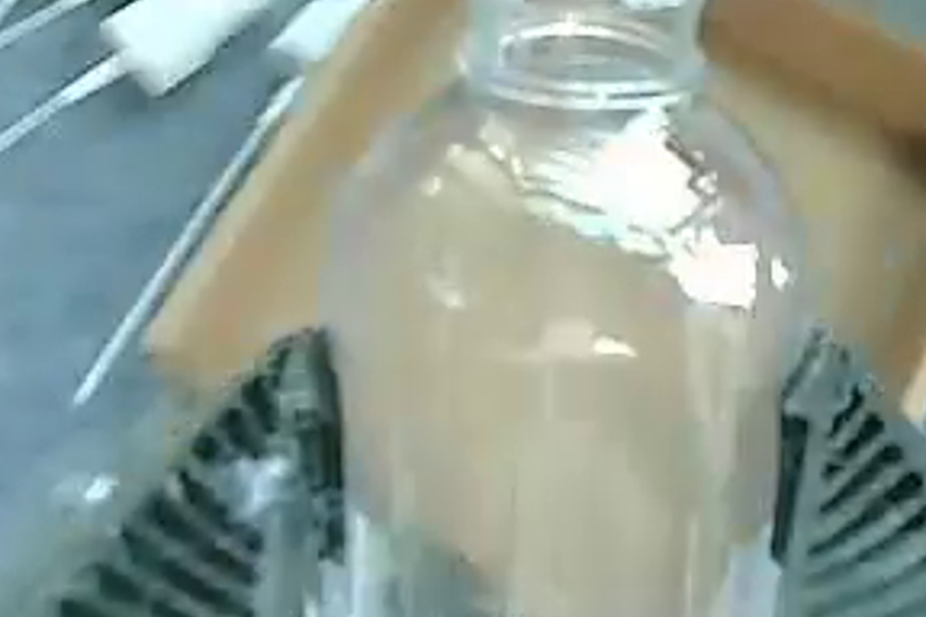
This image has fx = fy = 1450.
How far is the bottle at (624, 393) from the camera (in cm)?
11.6
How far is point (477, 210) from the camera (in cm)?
11.0
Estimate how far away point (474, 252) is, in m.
0.110
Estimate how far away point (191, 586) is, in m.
0.093
